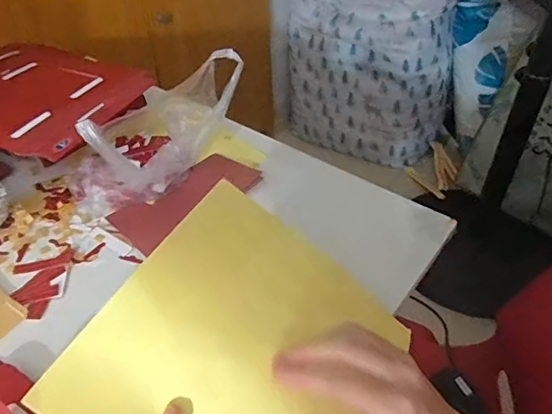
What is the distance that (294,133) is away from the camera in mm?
1594

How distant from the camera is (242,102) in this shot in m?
1.529

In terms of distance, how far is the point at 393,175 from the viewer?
1.481 m

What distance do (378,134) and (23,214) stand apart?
113.1 cm

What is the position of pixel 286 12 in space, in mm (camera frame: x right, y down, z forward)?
(32, -591, 1392)

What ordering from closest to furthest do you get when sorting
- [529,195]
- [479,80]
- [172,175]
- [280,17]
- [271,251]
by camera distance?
[271,251] → [172,175] → [529,195] → [479,80] → [280,17]

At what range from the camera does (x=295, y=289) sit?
363mm

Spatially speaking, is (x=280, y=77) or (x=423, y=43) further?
(x=280, y=77)

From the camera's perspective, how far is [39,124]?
0.576 metres

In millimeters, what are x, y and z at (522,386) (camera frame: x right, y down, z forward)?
(316, 230, 588)

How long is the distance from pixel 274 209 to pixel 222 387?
315 mm

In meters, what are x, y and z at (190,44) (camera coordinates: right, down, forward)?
(-0.221, -0.419, 1.184)

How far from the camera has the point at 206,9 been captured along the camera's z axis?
119.4 cm

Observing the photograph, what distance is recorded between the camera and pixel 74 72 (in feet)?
2.137

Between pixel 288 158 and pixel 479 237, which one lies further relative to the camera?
pixel 479 237

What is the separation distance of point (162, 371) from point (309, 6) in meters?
1.284

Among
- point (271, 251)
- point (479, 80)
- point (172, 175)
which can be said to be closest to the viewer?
point (271, 251)

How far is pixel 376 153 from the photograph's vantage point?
1495 millimetres

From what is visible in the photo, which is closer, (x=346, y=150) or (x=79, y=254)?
(x=79, y=254)

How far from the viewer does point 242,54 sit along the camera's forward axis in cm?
144.2

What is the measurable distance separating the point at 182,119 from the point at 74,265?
0.223 m

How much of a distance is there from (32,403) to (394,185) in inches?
52.89

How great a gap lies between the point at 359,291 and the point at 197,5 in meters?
0.990
